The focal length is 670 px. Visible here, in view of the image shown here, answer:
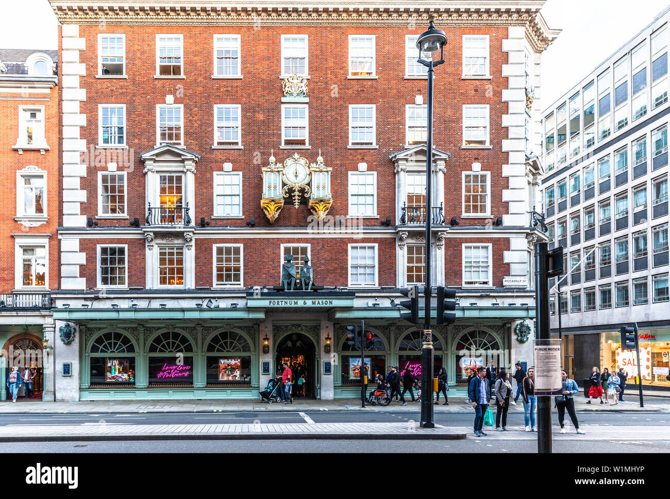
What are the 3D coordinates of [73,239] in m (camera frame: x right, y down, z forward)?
(-12.07, -0.44, 30.94)

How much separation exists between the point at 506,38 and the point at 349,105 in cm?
825

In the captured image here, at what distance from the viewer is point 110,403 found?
29.2 metres

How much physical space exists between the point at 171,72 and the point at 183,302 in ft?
35.7

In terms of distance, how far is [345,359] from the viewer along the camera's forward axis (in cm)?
3144

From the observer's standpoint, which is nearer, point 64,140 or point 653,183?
point 64,140

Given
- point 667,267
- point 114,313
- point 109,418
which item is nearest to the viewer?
point 109,418

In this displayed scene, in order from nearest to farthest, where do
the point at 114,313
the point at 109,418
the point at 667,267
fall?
the point at 109,418 < the point at 114,313 < the point at 667,267

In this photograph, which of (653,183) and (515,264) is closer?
(515,264)

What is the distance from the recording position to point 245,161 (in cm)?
3153

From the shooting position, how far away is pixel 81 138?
31406 millimetres

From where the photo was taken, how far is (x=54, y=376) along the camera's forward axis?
3064cm

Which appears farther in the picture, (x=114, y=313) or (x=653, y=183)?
(x=653, y=183)

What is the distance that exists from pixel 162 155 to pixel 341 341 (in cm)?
1203

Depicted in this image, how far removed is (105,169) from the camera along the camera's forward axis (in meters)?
31.3

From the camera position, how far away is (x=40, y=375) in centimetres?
3198

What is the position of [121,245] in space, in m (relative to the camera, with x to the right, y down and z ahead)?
(-9.86, -0.20, 30.94)

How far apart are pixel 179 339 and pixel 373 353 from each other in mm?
9090

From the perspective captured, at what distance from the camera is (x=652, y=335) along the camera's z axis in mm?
46625

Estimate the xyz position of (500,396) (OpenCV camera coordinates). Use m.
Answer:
(4.54, 4.03, 18.44)

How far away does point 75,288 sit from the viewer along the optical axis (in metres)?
30.8

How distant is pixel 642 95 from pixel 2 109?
42.6 meters

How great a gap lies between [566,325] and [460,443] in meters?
49.5
